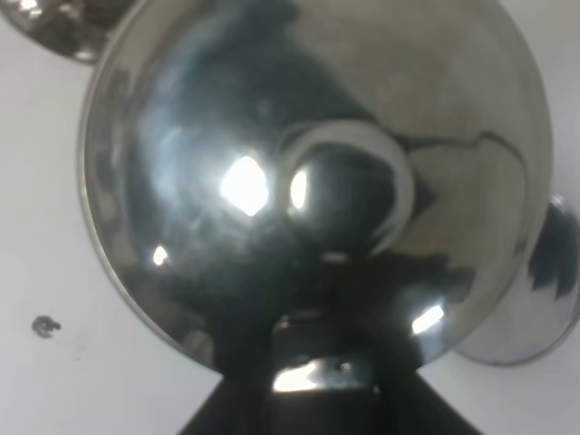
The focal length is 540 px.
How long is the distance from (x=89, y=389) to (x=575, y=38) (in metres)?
0.294

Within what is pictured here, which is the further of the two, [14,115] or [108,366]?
[14,115]

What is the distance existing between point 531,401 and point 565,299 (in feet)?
0.671

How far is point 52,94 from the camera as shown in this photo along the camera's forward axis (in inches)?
9.08

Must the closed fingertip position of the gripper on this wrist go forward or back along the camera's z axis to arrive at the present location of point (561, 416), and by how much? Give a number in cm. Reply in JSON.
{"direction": "back", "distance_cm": 2.3}

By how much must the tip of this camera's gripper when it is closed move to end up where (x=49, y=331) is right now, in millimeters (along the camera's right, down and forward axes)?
(-105, 16, 111)

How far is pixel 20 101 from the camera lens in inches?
8.97

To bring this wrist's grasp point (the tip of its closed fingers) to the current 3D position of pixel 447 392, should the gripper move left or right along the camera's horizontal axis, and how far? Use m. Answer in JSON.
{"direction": "right", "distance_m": 0.073}

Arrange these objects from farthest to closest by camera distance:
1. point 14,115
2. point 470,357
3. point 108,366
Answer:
point 470,357
point 14,115
point 108,366

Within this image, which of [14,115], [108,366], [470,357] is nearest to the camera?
[108,366]

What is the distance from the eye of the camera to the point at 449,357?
27.2 centimetres

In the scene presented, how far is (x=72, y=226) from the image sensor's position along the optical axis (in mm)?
233

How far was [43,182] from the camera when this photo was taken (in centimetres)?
23.0

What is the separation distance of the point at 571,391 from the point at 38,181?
0.686ft

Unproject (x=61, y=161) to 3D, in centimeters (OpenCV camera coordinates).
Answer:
(-9.6, -2.5, 23.2)

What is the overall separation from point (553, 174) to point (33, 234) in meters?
0.252

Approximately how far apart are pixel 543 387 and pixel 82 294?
188mm

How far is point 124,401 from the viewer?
23.6 centimetres

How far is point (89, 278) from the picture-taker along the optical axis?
23.4 cm

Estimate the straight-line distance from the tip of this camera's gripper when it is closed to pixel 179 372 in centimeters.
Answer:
13.9

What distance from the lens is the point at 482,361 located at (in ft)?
0.908

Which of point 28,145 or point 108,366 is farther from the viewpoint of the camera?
point 28,145

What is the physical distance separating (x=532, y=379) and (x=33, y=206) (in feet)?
0.655

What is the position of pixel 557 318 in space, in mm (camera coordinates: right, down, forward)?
(140, 51, 287)

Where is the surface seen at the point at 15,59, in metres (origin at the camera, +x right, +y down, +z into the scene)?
(-0.113, -0.067, 0.227)

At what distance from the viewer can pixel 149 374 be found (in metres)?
0.240
